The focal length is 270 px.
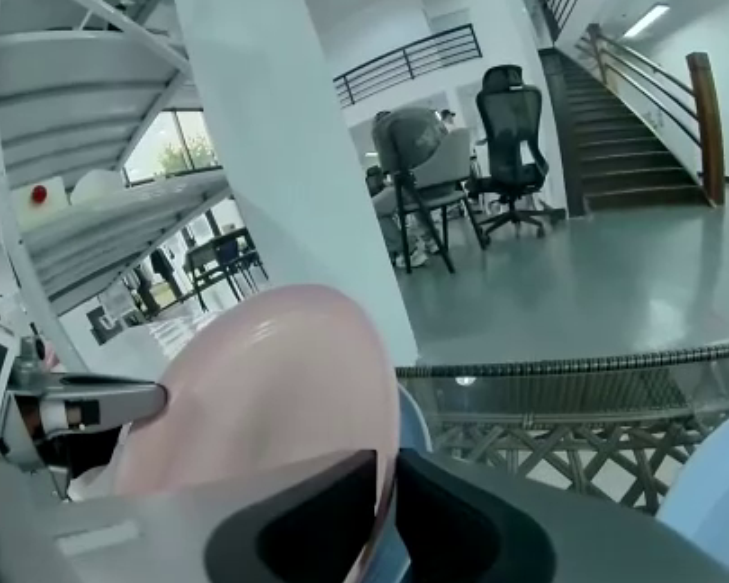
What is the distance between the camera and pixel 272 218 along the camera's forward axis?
22.77 inches

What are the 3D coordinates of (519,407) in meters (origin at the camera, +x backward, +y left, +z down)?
(-0.181, -0.121, 0.091)

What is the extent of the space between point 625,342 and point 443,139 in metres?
1.266

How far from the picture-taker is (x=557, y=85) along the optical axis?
1.469m

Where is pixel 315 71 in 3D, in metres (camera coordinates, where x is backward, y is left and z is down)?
(-0.572, 0.128, -0.537)

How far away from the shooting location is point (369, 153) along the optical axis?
5.824 meters

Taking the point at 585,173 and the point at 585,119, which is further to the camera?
the point at 585,119

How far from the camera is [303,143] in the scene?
54.9 centimetres

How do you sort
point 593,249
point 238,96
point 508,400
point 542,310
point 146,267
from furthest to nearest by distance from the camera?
point 146,267 > point 593,249 > point 542,310 > point 238,96 > point 508,400

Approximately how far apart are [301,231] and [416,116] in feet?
3.968

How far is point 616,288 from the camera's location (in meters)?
0.849

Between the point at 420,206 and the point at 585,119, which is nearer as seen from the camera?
the point at 420,206

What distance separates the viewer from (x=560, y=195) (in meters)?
1.791

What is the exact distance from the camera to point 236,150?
1.757ft

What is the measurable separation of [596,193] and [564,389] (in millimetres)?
2572

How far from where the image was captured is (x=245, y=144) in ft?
1.724

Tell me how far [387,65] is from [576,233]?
5.755 metres

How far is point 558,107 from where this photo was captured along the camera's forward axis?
60.22 inches

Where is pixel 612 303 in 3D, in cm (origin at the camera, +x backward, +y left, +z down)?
(-78.6, -93.1, 2.7)

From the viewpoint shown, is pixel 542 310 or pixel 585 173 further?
pixel 585 173

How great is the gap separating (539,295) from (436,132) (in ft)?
3.340

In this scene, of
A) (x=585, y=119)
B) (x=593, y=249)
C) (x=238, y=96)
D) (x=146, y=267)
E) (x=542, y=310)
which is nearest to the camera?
(x=238, y=96)

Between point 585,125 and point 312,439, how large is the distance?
378.3cm
